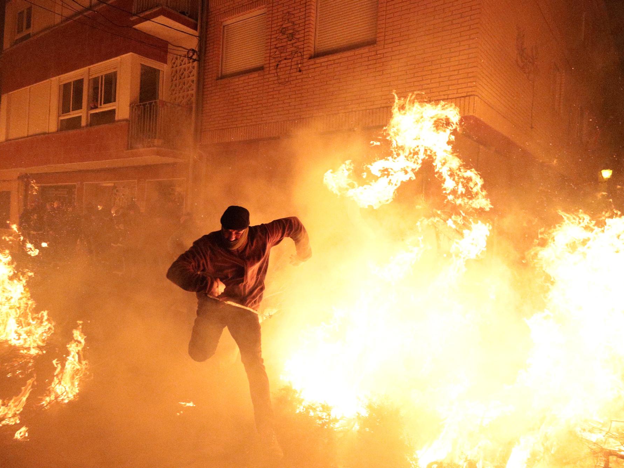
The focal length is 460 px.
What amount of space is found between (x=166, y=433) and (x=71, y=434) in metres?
0.77

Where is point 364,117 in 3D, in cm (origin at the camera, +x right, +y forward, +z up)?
(89, 782, 198)

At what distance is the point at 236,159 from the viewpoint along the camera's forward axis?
10088 millimetres

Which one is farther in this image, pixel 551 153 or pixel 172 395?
pixel 551 153

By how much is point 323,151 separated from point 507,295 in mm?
4085

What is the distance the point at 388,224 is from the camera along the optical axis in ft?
23.5

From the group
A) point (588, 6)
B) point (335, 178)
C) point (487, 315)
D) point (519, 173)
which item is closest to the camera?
point (487, 315)

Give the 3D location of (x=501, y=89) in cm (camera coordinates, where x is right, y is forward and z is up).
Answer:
(321, 776, 245)

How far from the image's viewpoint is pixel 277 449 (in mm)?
3642

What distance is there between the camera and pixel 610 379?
379 centimetres

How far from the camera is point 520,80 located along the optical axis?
876 cm

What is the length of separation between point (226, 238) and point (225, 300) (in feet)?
1.78

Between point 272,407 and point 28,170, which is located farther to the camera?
point 28,170

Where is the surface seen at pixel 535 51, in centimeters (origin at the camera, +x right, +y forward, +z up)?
(468, 958, 383)

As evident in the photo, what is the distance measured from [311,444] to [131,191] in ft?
37.3

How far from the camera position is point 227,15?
34.0 feet

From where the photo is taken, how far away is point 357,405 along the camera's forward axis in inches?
168

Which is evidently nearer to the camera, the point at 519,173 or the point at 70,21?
the point at 519,173

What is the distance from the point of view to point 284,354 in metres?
5.73

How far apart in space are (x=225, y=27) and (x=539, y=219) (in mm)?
8054

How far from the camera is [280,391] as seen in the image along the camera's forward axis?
4.65 meters

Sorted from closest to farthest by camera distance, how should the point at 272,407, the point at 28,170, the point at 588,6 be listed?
1. the point at 272,407
2. the point at 588,6
3. the point at 28,170

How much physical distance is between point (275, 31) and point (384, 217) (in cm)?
476
